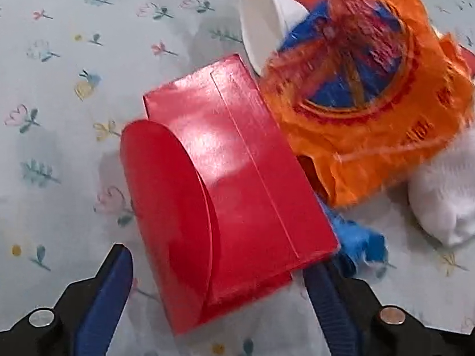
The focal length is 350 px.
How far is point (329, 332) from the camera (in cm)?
8.9
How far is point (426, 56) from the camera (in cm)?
12.4
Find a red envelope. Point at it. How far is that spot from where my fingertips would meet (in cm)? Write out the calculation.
Where the fingertips would meet: pixel (215, 247), depth ≈ 13.1 cm
Red envelope: pixel (229, 213), depth ≈ 11.0 cm
Ahead = object depth - fingertip depth = 11.0 - 13.1 = -2.1 cm
Right of the fingertips ≈ 0.4 cm
Down from the fingertips ≈ -1.7 cm
Straight-line distance = √(ahead² + right² + down²) = √((-2.1)² + 0.4² + (-1.7)²) = 2.7 cm
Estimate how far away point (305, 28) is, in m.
0.145
